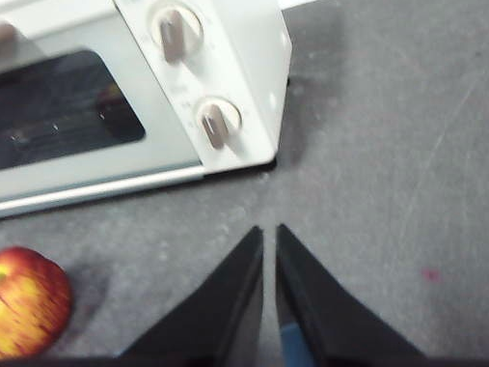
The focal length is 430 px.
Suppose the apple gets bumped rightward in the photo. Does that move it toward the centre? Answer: yes
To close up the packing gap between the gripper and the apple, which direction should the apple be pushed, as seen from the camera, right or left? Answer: right
